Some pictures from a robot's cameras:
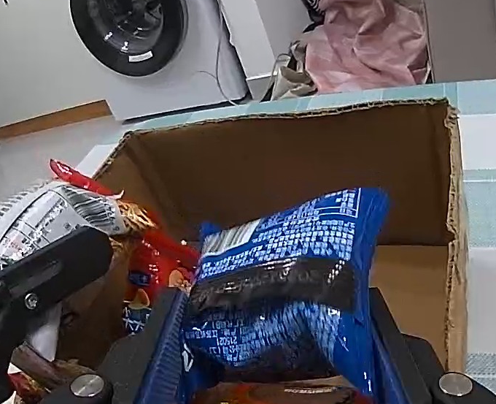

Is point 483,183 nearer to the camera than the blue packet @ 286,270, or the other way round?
blue packet @ 286,270
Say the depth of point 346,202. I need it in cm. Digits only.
11.9
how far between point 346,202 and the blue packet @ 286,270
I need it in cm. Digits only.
2.6
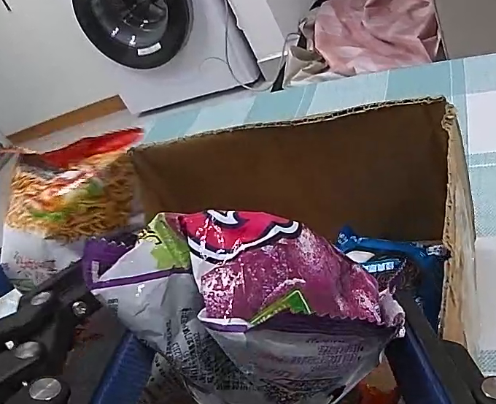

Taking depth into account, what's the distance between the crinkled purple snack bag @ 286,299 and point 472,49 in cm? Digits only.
147.4
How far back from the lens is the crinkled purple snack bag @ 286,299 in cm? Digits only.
9.3
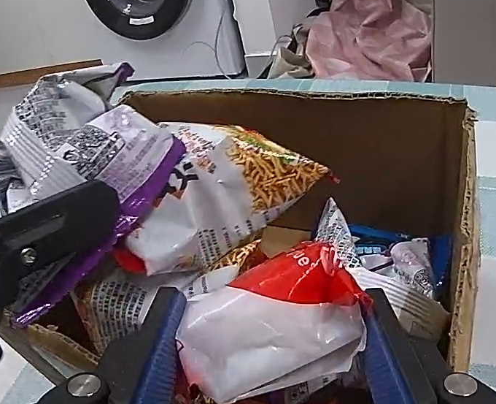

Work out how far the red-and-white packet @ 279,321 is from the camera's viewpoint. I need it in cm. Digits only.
12.2
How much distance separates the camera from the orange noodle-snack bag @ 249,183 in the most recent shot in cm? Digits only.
16.2
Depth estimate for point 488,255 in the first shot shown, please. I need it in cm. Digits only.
26.2
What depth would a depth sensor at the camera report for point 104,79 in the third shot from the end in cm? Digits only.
222.5
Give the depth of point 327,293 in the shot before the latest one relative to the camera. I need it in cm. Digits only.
9.6
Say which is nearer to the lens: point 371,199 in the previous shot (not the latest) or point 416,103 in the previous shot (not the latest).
point 416,103 in the previous shot (not the latest)
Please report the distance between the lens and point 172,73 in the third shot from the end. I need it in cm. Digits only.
205.5
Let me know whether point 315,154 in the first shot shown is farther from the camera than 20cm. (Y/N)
Y
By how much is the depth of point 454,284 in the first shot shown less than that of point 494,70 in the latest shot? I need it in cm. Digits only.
112.1
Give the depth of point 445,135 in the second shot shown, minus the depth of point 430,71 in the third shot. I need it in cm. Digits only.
-123.6
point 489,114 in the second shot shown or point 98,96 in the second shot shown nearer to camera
point 489,114 in the second shot shown
